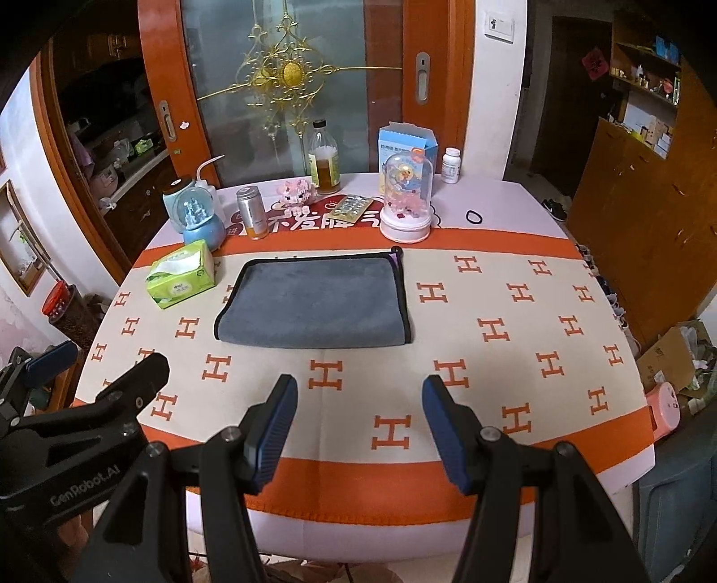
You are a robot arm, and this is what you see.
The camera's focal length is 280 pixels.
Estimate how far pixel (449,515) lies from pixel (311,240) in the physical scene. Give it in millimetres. 529 mm
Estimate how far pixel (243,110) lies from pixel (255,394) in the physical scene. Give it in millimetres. 780 mm
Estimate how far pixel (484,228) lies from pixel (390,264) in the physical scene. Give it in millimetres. 271 mm
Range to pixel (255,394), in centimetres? 34.7 cm
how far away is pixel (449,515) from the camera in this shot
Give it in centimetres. 24.0 cm
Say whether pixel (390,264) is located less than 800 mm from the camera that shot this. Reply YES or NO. YES
